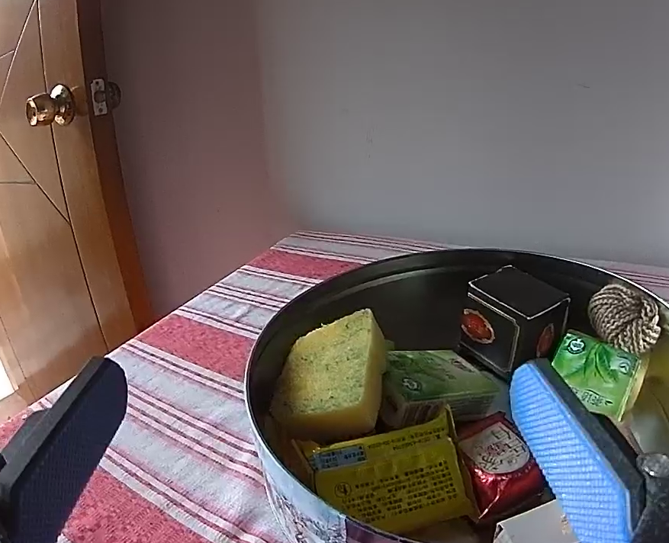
> the depth at the black box located at 514,324?
About 28.9cm.
> In this picture, how far from the camera is the red foil packet located at 500,469?
About 20.5cm.
> Compare the depth of pixel 171,145 and the yellow sachet located at 396,479. Which is farther?
Pixel 171,145.
> Can you tell how far pixel 467,489 is from the camera?
About 20.6cm.
> the depth at the green tea box located at 429,384?
About 24.9cm.
